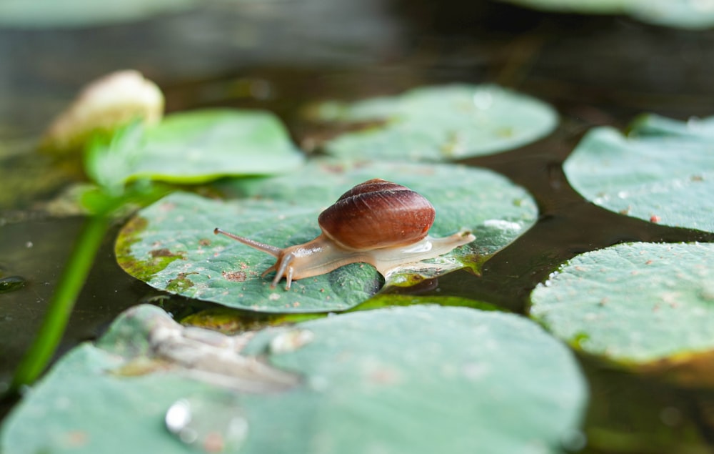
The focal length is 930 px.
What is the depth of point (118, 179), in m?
0.26
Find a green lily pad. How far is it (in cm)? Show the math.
Pixel: (293, 219)
Edges: (118, 259), (535, 208)
Apparent span = √((535 - 118)² + (259 - 208)²) = 420 px
True span ≈ 10.2 cm
Distance = focal length · true span / apparent span = 930 · 10.2 / 420 = 22.6 cm
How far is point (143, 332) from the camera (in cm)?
18.3
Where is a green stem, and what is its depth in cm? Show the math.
Pixel: (62, 302)
Edges: (16, 389), (102, 214)
Apparent span = √((102 - 16)² + (389 - 214)²) = 195 px
True span ≈ 3.7 cm
Distance = focal length · true span / apparent span = 930 · 3.7 / 195 = 17.6 cm
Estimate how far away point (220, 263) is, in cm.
21.0
